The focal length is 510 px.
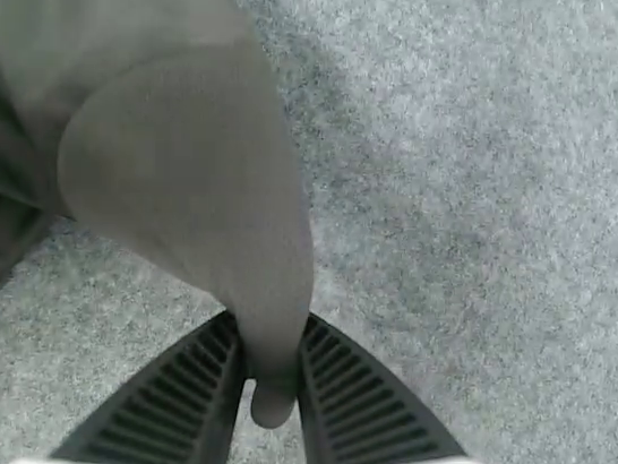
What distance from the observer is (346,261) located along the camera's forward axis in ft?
0.835

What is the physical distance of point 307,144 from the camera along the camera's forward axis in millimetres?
247

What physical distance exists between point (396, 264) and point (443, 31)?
0.401ft

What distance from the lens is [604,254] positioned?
0.294 metres

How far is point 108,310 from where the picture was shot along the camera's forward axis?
0.747ft

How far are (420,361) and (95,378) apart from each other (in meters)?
0.158

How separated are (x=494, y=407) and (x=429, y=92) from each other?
17.4 centimetres

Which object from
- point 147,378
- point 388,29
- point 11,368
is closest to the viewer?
point 147,378

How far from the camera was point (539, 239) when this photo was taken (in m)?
0.282

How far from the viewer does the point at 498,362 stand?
28.0 centimetres

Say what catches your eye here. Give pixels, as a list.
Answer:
- dark shirt (187, 163)

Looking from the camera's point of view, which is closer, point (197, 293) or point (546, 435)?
point (197, 293)

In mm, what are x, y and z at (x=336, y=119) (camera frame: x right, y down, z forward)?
(14, -55, 250)

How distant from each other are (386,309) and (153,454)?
0.191 metres

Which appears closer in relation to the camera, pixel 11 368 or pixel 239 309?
pixel 239 309

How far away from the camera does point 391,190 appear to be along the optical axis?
0.259 m

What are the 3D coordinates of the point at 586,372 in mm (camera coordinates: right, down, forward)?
(160, 81, 295)

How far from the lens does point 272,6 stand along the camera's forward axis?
240 millimetres
